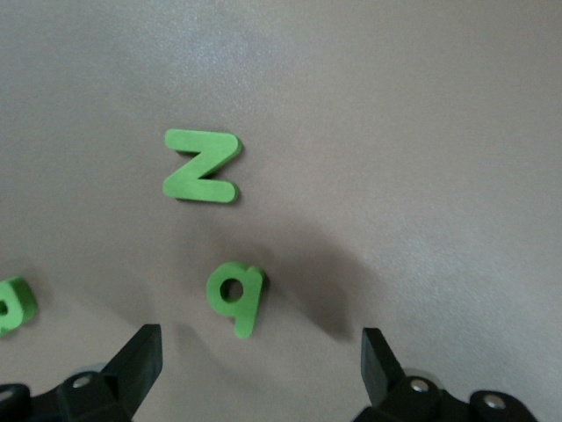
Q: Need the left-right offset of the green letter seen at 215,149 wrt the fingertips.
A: 1.9 cm to the left
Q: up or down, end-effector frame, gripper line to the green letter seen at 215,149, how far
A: 9.2 cm up
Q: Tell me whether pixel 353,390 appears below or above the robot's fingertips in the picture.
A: below
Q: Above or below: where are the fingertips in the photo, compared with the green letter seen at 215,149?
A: below
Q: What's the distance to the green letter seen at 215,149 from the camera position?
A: 14.6 cm
